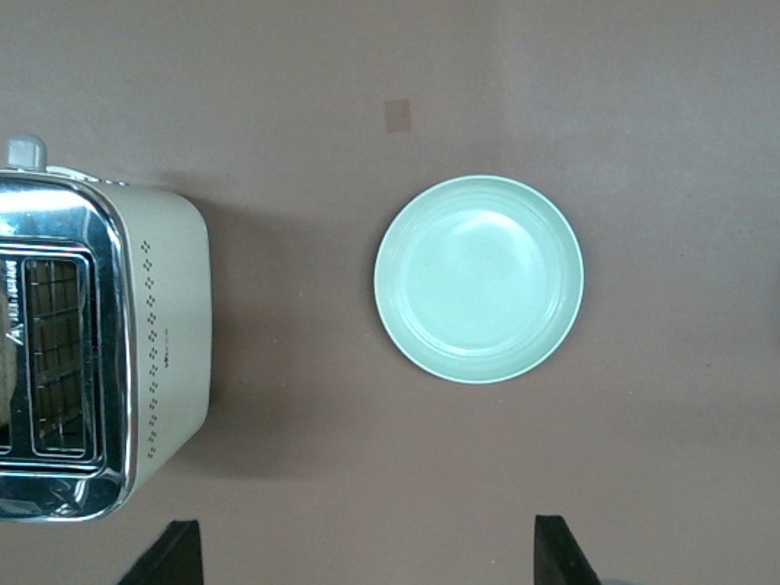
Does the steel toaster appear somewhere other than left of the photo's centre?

no

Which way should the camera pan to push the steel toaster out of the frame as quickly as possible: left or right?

right

